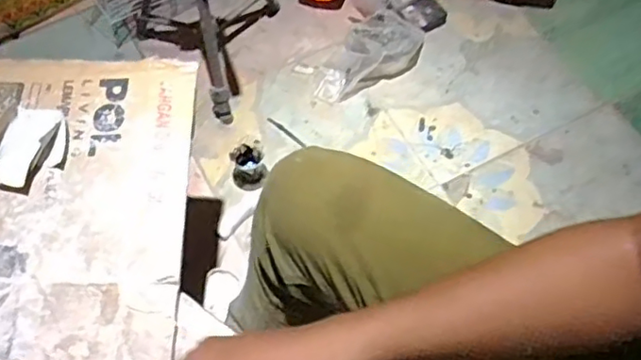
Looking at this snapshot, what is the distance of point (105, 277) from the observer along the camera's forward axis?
2.271 ft

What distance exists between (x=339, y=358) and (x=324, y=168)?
0.19 metres

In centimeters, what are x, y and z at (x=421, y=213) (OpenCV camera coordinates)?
(8.4, 2.8, 53.7)

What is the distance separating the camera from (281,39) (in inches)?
52.75

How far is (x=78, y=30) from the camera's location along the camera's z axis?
4.566 ft

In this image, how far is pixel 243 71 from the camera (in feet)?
4.23

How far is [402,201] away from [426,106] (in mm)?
785

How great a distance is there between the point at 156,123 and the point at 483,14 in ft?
2.91

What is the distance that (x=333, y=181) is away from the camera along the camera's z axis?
52.7 centimetres

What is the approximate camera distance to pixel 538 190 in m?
1.21

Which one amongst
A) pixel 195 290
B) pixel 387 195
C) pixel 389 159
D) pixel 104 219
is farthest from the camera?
pixel 389 159

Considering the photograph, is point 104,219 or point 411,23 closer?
point 104,219

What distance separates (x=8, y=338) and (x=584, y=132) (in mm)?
1049

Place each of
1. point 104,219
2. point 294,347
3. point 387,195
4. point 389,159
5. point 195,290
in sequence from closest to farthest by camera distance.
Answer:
point 294,347 → point 387,195 → point 104,219 → point 195,290 → point 389,159

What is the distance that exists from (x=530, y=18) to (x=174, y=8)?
2.517 ft

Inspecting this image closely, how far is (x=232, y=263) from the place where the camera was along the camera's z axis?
1.16 m

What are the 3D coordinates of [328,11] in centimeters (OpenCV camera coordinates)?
(1.5, -37.5, 137.1)

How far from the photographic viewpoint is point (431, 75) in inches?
51.65

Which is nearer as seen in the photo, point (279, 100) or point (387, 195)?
point (387, 195)

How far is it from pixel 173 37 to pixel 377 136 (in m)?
0.50

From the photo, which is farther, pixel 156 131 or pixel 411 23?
pixel 411 23

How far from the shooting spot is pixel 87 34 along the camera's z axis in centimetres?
140.5

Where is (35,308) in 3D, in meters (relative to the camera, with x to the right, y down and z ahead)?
(-0.325, 0.147, 0.673)
